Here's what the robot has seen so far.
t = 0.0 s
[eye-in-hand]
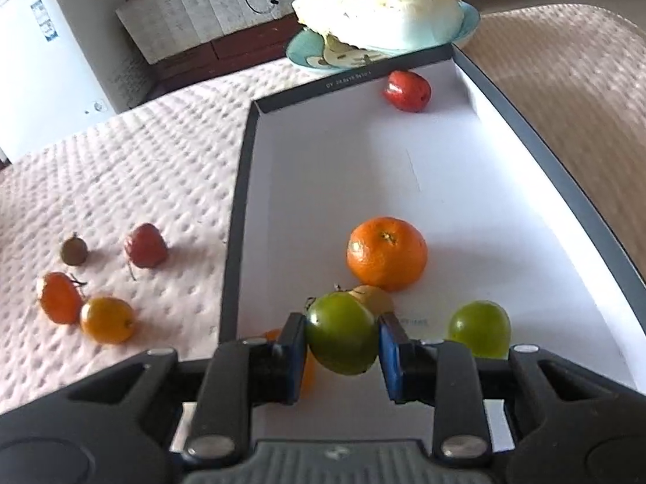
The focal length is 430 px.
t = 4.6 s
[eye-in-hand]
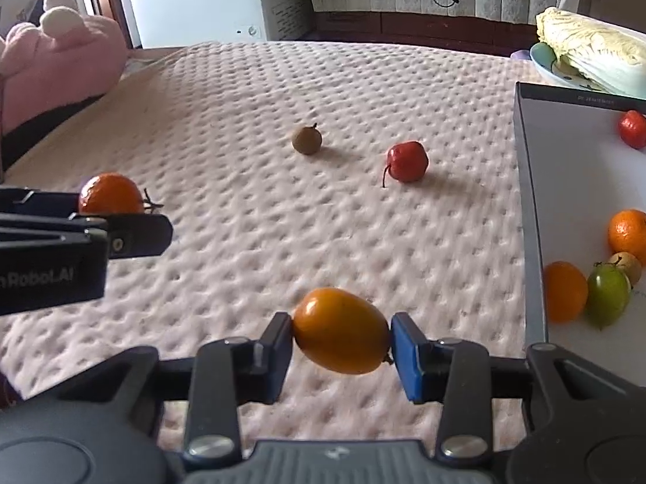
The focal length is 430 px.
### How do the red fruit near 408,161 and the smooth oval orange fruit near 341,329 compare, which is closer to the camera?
The smooth oval orange fruit

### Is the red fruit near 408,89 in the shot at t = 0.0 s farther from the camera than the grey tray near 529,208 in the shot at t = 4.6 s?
Yes

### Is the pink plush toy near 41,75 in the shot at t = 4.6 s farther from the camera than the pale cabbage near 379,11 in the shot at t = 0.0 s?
Yes

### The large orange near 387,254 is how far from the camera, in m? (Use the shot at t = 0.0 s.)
0.202 m

